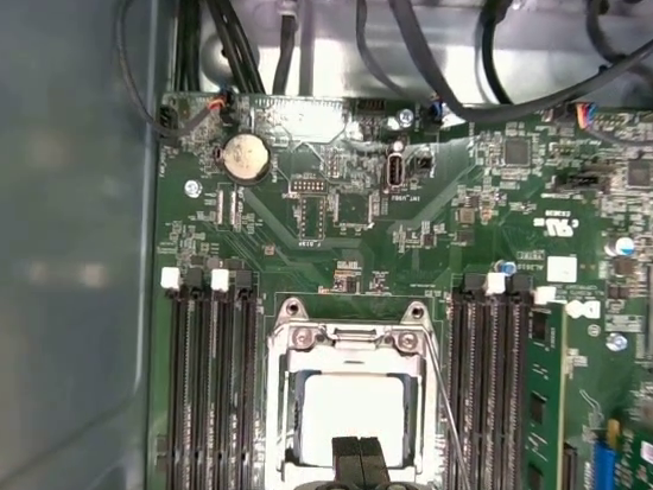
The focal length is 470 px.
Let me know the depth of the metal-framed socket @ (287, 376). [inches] 8 in
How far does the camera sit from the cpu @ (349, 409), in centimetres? 20 cm
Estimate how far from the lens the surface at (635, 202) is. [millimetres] 215 mm
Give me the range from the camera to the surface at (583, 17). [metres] 0.23 m
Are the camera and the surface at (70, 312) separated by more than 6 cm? Yes
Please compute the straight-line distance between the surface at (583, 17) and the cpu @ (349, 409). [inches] 9 in
